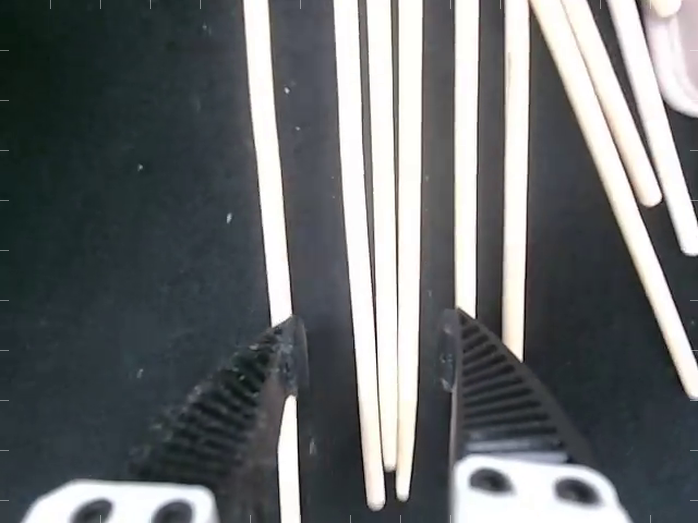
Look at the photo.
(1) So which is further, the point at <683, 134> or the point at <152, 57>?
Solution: the point at <683, 134>
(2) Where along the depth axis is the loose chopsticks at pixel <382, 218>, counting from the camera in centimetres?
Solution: about 13.3 centimetres
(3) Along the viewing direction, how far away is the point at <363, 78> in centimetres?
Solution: about 12.4 centimetres
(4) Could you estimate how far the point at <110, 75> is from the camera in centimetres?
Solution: about 11.4 centimetres
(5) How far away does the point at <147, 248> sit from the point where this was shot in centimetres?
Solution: about 12.5 centimetres
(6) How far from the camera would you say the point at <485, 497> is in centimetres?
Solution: about 7.0 centimetres
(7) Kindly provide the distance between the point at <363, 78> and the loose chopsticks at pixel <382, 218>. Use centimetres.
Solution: about 3.6 centimetres
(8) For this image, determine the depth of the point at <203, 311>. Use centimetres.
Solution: about 13.2 centimetres
